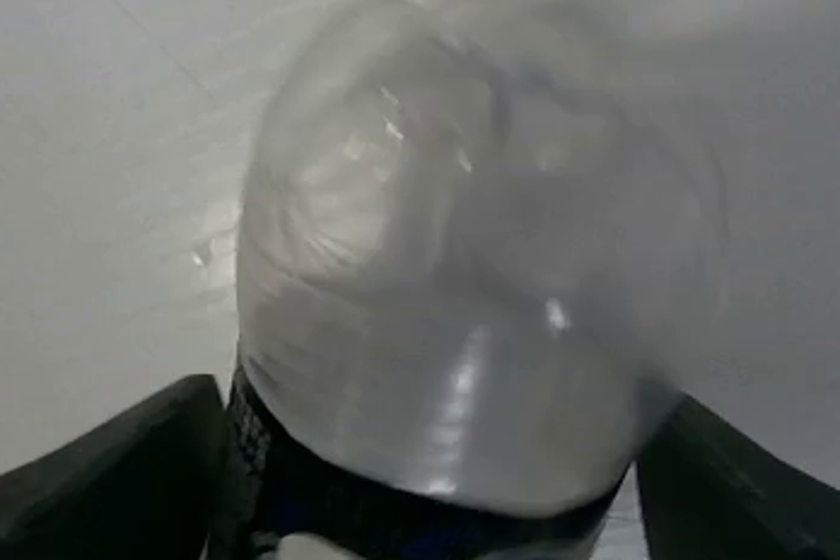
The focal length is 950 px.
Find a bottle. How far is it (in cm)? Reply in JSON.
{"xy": [479, 257], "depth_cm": 12.4}
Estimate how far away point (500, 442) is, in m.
0.116
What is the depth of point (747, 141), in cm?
14.6
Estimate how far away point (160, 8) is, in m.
0.161
